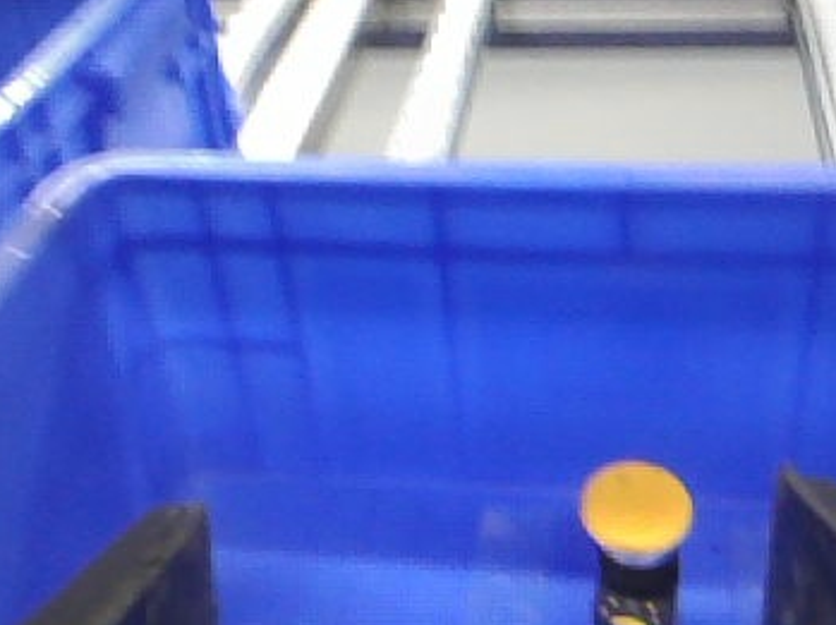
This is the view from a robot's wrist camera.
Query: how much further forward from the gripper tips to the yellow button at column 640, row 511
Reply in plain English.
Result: Measured along the approach axis, the fingertips are short of the yellow button at column 640, row 511 by 25.4 cm.
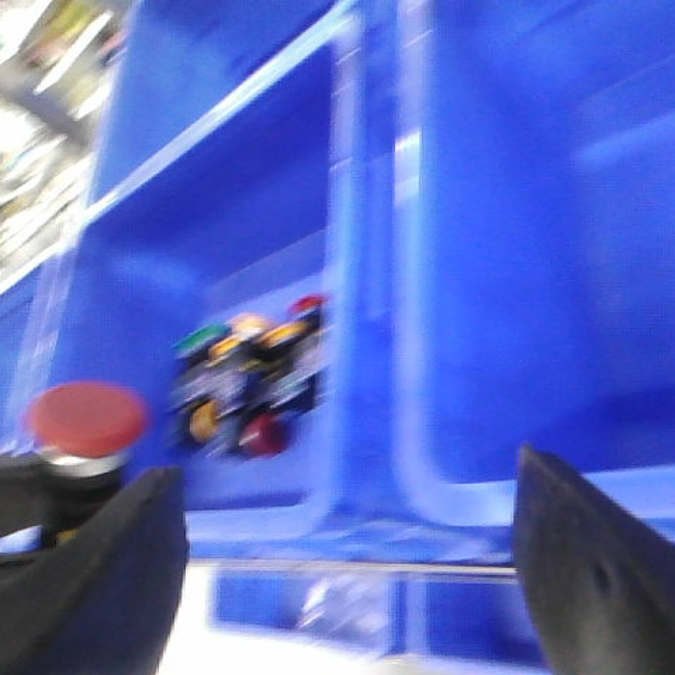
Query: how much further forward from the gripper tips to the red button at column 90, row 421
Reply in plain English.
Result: Measured along the approach axis, the fingertips are short of the red button at column 90, row 421 by 10.6 cm.
